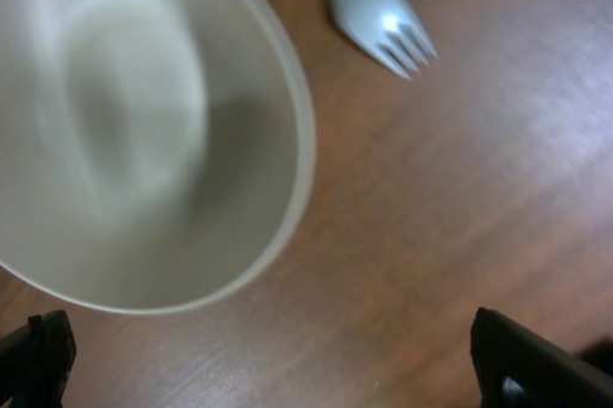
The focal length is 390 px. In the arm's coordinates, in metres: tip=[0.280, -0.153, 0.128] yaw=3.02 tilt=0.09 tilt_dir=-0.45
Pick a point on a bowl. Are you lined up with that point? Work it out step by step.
Bowl: pixel (101, 92)
Spot straight below the gripper: (284, 160)
Error right in the image ≈ -0.101 m
Error up in the image ≈ 0.034 m
Image right, in the arm's axes = (cos(yaw), sin(yaw)) = (cos(3.02), sin(3.02)) = (-0.993, 0.121)
Image up, in the arm's axes = (-sin(yaw), cos(yaw)) = (-0.121, -0.993)
Move = error right * image right + error up * image up = -0.101 * (-0.993, 0.121) + 0.034 * (-0.121, -0.993) = (0.096, -0.046) m
New position = tip + move = (0.280, -0.153) + (0.096, -0.046) = (0.376, -0.199) m
Distance to move = sqrt(0.096^2 + (-0.046)^2) = 0.106 m
Lined up (within 0.02 m)? 0.106 >= 0.02, so no
